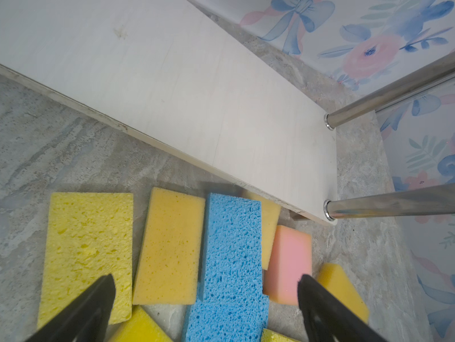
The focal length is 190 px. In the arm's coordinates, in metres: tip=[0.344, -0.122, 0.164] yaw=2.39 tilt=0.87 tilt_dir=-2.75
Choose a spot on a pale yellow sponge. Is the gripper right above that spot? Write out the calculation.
Pale yellow sponge: at (89, 232)
Spot straight below the gripper: (150, 261)
Offset right in the picture: about -0.061 m
Offset up in the picture: about 0.028 m
Picture right, in the arm's axes = (cos(yaw), sin(yaw)) = (cos(2.39), sin(2.39)) = (-0.731, 0.683)
Picture up, in the arm's axes = (-sin(yaw), cos(yaw)) = (-0.683, -0.731)
Move = offset right * picture right + offset up * picture up = -0.061 * (-0.731, 0.683) + 0.028 * (-0.683, -0.731) = (0.025, -0.062) m
Goal = tip + move = (0.344, -0.122) + (0.025, -0.062) = (0.369, -0.184) m
Distance to move = sqrt(0.025^2 + (-0.062)^2) = 0.067 m
Lined up (within 0.02 m)? 0.067 >= 0.02, so no
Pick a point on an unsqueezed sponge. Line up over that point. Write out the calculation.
Unsqueezed sponge: at (140, 329)
Spot straight below the gripper: (150, 261)
Offset right in the picture: about -0.003 m
Offset up in the picture: about -0.059 m
Picture right, in the arm's axes = (cos(yaw), sin(yaw)) = (cos(2.39), sin(2.39)) = (-0.731, 0.683)
Picture up, in the arm's axes = (-sin(yaw), cos(yaw)) = (-0.683, -0.731)
Move = offset right * picture right + offset up * picture up = -0.003 * (-0.731, 0.683) + (-0.059) * (-0.683, -0.731) = (0.042, 0.041) m
Goal = tip + move = (0.344, -0.122) + (0.042, 0.041) = (0.386, -0.081) m
Distance to move = sqrt(0.042^2 + 0.041^2) = 0.059 m
Lined up to begin with (within 0.02 m)? 0.059 >= 0.02, so no
